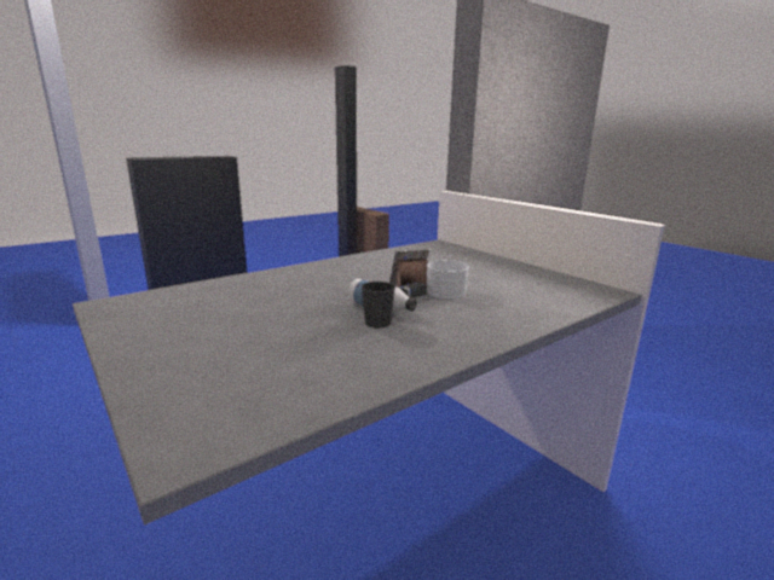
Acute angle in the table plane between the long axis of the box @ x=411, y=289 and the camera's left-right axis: 37 deg
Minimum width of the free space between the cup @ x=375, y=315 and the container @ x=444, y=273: 7 inches
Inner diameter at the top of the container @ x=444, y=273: 4 inches
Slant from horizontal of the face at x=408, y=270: 90 deg
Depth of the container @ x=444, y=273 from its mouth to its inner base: 3 inches
